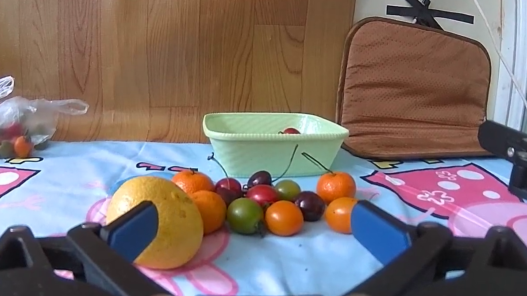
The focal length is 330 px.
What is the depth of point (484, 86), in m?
0.621
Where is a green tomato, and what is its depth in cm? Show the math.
Pixel: (244, 214)
Edge pixels: (227, 212), (263, 219)
Apparent size = √((263 - 227)² + (219 - 212)²) = 37 px
Physical size ≈ 2.9 cm
Distance = focal length · physical size / apparent size = 330 · 2.9 / 37 = 25.9 cm
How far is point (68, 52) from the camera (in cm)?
51.2
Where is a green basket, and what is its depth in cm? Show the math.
Pixel: (247, 142)
Edge pixels: (211, 144), (340, 146)
Apparent size = √((340 - 211)² + (146 - 144)²) = 129 px
Physical size ≈ 15.0 cm
Distance = focal length · physical size / apparent size = 330 · 15.0 / 129 = 38.4 cm
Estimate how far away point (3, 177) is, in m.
0.312
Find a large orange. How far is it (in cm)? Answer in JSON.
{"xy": [333, 184], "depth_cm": 30.3}
